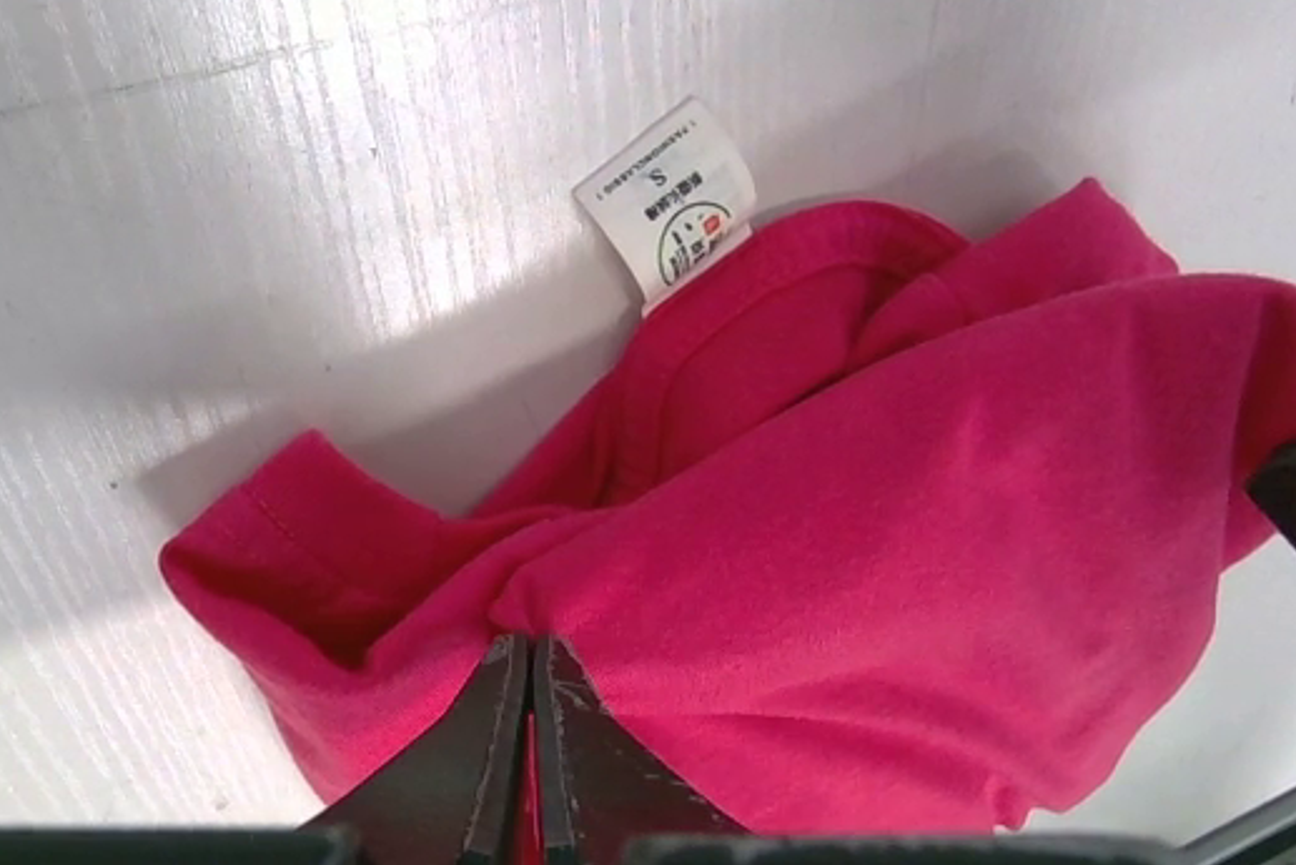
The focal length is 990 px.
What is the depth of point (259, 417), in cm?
16.2
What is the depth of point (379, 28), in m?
0.14
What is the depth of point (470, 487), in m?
0.19
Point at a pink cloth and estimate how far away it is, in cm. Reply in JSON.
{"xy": [881, 535], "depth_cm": 15.7}
